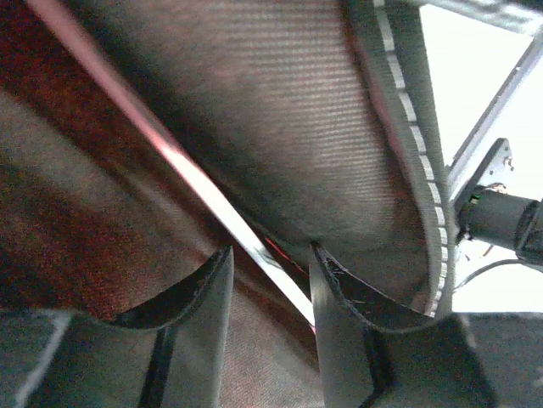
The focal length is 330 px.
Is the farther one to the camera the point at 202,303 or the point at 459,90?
the point at 459,90

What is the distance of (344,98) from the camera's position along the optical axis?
9.5cm

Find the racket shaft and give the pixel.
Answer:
[187, 170]

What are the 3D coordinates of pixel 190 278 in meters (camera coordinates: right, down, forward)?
(-0.026, 0.022, 0.104)

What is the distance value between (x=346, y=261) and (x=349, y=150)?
0.064 meters

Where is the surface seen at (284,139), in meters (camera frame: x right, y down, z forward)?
(0.004, -0.022, 0.107)

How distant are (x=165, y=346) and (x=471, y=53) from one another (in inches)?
16.03

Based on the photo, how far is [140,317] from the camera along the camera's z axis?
0.074 metres

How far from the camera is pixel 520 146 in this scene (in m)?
0.453

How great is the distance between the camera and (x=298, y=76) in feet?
0.299

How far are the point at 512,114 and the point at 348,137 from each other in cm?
44.2

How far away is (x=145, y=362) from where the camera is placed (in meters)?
0.055

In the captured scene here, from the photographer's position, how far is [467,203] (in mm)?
402

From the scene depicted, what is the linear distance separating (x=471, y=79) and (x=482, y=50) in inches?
1.25

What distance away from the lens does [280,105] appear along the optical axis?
0.323ft

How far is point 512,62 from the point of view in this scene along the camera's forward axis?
0.396 m

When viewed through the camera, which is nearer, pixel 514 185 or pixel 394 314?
pixel 394 314

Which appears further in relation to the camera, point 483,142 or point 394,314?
point 483,142
